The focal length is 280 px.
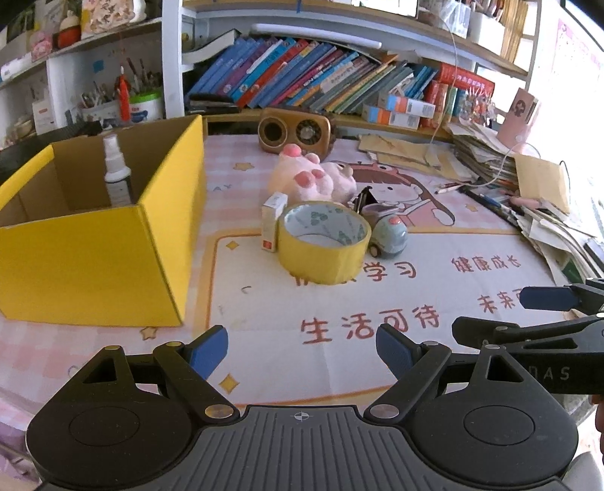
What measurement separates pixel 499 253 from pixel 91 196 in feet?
1.97

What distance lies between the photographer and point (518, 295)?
0.28m

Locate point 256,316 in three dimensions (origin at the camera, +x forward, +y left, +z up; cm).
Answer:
(23.4, 3.9, -4.7)

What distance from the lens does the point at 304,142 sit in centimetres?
45.9

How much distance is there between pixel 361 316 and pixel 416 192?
0.950ft

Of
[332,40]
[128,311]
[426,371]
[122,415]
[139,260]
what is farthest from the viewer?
[332,40]

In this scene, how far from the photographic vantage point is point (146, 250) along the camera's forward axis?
0.16 m

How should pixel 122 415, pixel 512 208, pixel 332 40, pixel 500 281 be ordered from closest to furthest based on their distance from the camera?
pixel 122 415 < pixel 500 281 < pixel 512 208 < pixel 332 40

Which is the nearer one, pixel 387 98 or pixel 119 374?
pixel 119 374

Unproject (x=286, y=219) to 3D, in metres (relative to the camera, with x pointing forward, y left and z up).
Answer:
(0.280, 0.017, 0.041)

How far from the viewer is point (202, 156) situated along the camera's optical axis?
1.043ft

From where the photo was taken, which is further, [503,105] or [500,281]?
[503,105]

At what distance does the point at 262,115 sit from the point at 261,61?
0.23m

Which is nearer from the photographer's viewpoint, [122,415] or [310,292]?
[122,415]

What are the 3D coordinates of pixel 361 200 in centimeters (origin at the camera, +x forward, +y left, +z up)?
(33.0, -7.0, 7.3)

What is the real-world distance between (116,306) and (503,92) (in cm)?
106.5

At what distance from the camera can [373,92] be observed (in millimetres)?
612

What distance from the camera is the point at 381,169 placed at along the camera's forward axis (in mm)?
495

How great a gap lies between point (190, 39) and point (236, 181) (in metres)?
0.59

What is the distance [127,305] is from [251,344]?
0.10 meters

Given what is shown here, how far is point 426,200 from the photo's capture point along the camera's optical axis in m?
0.42

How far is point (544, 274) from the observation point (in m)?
0.31

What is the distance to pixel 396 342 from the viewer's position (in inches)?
4.44
